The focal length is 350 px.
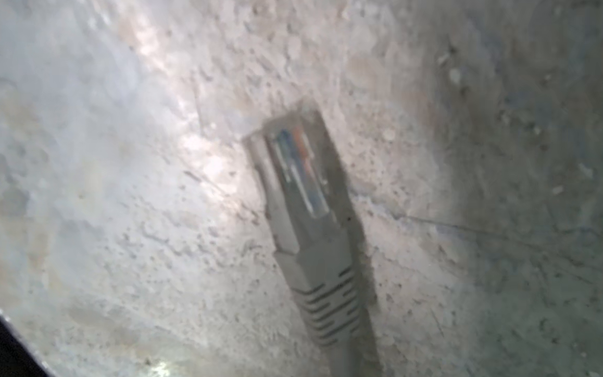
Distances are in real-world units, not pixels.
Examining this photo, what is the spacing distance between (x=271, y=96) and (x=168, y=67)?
20mm

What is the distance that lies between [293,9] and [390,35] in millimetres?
18

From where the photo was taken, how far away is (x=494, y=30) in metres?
0.064

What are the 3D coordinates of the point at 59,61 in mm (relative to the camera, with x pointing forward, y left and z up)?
(74, 45, 22)

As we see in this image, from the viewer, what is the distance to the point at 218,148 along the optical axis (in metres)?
0.075

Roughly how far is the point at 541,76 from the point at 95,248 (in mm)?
99

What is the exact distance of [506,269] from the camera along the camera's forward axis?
7.6 centimetres

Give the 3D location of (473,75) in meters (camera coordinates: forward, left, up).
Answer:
(0.067, -0.033, 0.020)

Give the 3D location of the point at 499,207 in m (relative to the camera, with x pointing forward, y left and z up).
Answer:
(0.072, -0.043, -0.004)

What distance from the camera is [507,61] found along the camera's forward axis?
6.5 cm

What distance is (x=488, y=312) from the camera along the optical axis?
0.258 ft

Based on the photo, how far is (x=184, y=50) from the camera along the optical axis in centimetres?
7.1

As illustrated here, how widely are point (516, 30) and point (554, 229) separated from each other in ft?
0.130

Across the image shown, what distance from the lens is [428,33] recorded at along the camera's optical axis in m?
0.066

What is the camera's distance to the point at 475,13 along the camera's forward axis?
0.210ft

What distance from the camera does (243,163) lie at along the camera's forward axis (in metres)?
0.075

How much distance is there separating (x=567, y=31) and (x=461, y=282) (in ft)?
0.165

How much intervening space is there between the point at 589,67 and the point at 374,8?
0.042 meters
